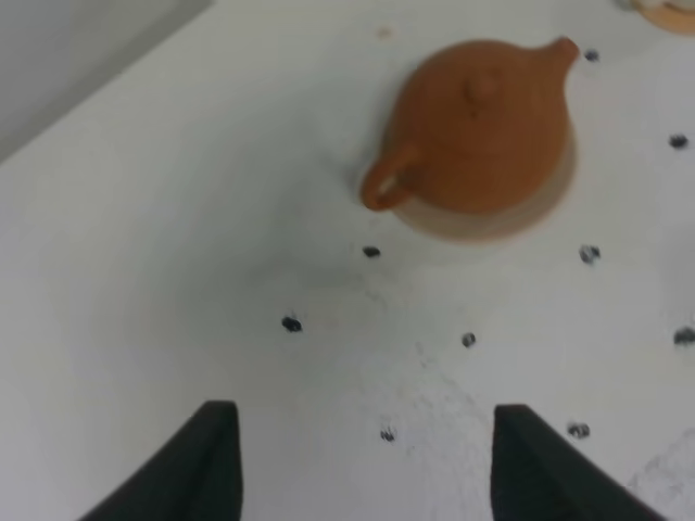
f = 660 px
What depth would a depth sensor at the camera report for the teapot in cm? 31.8
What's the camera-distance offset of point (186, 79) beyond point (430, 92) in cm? 10.7
